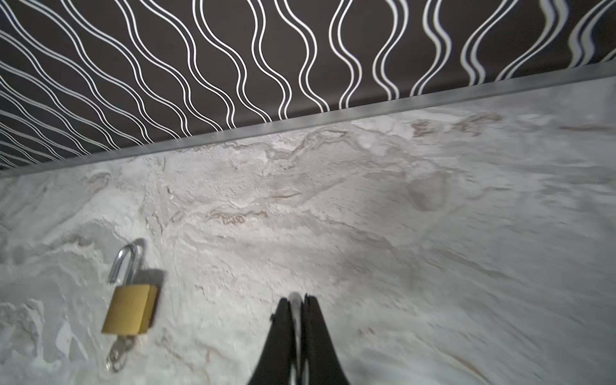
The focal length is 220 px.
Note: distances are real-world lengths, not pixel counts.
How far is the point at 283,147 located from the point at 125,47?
202mm

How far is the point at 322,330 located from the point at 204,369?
163 millimetres

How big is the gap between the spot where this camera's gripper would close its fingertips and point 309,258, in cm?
9.4

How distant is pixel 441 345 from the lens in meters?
0.14

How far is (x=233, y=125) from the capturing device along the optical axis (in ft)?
1.05

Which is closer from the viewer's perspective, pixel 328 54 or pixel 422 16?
pixel 422 16

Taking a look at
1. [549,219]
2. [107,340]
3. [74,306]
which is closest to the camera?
[549,219]

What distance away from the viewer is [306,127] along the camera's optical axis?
0.26 meters

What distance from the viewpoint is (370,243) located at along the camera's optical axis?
0.582 ft

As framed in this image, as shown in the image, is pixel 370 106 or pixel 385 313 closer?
pixel 385 313

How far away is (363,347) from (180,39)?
1.020 ft

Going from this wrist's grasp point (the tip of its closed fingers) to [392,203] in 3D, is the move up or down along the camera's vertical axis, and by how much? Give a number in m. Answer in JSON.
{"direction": "up", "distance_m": 0.037}

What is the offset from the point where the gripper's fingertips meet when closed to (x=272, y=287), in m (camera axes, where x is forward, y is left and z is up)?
(0.092, 0.020, -0.032)

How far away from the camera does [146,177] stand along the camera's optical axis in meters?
0.30

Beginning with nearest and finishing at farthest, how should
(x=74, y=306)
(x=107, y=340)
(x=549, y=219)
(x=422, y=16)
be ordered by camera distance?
(x=549, y=219), (x=422, y=16), (x=107, y=340), (x=74, y=306)

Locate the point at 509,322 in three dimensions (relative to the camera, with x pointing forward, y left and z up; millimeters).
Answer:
(134, -133, -79)

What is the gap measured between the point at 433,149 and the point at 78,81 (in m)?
0.43

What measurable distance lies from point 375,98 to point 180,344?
0.31m

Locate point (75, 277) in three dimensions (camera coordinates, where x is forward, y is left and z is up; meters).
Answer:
(0.264, 0.271, -0.104)

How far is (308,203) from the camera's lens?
0.21 metres

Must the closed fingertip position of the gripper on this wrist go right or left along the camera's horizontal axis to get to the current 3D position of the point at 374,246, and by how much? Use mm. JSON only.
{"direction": "right", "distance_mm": 65}

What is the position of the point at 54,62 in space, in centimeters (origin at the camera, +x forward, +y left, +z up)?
(26.1, 29.5, 14.2)

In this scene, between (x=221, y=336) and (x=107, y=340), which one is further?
(x=107, y=340)

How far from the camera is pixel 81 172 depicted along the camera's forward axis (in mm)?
362

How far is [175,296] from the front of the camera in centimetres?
21.1

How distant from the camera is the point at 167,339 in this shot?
0.20 meters

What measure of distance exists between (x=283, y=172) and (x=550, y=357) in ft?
0.73
